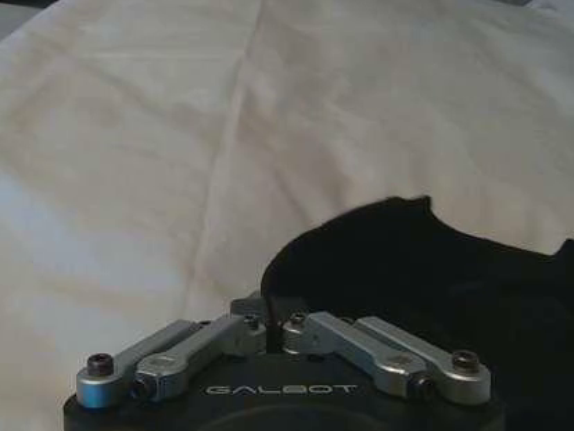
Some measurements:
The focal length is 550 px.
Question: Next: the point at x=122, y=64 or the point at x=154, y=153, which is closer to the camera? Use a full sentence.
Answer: Of the point at x=122, y=64 and the point at x=154, y=153, the shallower in depth is the point at x=154, y=153.

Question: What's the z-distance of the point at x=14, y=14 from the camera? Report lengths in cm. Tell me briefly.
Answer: The point at x=14, y=14 is at a depth of 117.2 cm.

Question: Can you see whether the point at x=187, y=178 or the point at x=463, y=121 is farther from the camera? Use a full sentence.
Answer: Of the point at x=187, y=178 and the point at x=463, y=121, the more distant from the viewpoint is the point at x=463, y=121.

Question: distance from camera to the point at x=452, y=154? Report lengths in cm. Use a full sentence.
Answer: In this image, the depth of the point at x=452, y=154 is roughly 50.5 cm.

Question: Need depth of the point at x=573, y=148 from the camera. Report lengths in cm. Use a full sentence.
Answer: In camera coordinates, the point at x=573, y=148 has a depth of 56.5 cm.

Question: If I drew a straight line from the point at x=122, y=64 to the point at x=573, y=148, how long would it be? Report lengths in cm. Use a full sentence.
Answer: The point at x=122, y=64 and the point at x=573, y=148 sit about 47.0 cm from each other.

